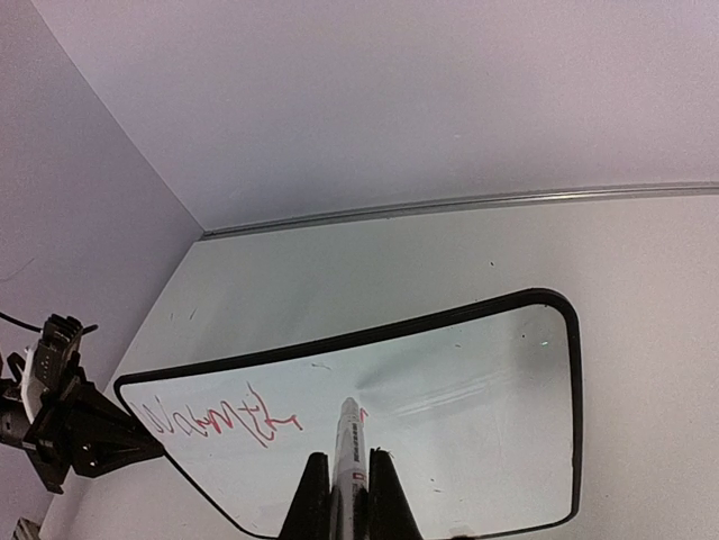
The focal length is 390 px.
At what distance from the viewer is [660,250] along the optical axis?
1.107ft

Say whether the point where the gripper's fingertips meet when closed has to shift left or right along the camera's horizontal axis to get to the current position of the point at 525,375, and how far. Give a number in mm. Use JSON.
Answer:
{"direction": "right", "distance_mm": 78}

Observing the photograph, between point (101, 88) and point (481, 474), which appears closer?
point (481, 474)

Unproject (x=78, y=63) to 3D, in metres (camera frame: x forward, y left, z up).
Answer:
(0.554, 0.538, 0.407)

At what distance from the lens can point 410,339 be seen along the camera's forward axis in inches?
6.48

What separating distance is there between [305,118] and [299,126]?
18 millimetres

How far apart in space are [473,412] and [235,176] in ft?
2.046

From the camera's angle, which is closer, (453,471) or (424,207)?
(453,471)

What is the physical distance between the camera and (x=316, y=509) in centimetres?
6.9

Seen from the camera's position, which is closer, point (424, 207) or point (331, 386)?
point (331, 386)

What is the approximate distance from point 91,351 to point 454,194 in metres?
0.700

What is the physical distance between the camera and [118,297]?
0.669 meters

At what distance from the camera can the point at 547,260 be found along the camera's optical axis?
404 mm

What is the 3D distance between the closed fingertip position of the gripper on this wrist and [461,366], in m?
0.087

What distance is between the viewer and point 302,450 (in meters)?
0.219

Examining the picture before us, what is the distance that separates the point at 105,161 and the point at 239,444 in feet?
2.196

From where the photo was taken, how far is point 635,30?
0.932 ft

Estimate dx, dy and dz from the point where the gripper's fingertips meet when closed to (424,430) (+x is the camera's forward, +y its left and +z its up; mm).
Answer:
(97, -36, -33)

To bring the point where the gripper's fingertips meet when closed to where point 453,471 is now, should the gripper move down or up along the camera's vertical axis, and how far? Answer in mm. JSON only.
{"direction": "down", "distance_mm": 68}

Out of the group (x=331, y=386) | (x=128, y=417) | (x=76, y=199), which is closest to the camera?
(x=331, y=386)

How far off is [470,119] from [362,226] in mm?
230

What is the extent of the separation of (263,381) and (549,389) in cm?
14.6

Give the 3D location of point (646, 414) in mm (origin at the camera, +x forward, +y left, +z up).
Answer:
(250, -253, -123)

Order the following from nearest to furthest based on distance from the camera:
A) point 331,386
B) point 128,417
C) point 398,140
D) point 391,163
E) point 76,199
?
point 331,386
point 128,417
point 398,140
point 391,163
point 76,199

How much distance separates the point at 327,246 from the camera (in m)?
0.596

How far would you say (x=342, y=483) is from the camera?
0.263 feet

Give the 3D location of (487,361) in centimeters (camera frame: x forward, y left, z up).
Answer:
(16.3, -6.1, -4.1)
